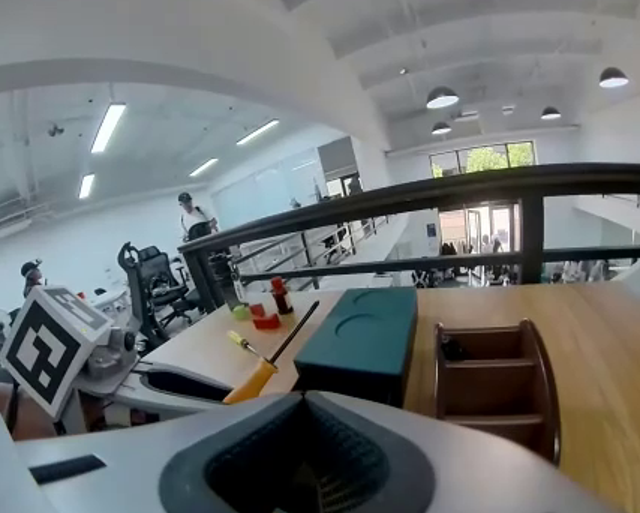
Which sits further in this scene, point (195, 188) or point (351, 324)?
point (195, 188)

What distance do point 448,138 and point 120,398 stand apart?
7.425 m

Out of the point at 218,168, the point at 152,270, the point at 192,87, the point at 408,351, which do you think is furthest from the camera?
the point at 218,168

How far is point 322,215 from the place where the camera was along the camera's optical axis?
74.1cm

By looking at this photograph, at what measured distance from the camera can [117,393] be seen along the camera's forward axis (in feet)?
0.341

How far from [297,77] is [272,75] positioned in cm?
59.1

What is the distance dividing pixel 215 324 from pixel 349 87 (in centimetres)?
499.7

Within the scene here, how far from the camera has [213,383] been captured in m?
0.181

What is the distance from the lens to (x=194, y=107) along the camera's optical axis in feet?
11.645

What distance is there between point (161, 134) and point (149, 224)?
2443mm

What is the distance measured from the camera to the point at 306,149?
5.202m

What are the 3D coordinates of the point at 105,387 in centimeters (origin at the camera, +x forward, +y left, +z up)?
(10.0, 14.8, -8.7)

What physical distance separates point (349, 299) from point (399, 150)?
690.8 cm

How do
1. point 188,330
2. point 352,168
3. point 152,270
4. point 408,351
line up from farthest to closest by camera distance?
point 352,168 → point 152,270 → point 188,330 → point 408,351

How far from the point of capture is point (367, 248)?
393.2cm

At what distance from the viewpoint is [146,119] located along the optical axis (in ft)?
10.310

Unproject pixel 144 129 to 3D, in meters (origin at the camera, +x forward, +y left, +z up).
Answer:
(3.396, 3.315, 2.561)

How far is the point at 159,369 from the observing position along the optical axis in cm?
16.6

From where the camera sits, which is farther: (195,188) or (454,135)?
(195,188)

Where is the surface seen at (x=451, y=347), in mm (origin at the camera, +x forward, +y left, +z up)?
(182, -123, -80)

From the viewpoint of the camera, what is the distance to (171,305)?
2.561m

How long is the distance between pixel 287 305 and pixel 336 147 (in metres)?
5.304

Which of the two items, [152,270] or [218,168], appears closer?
[152,270]
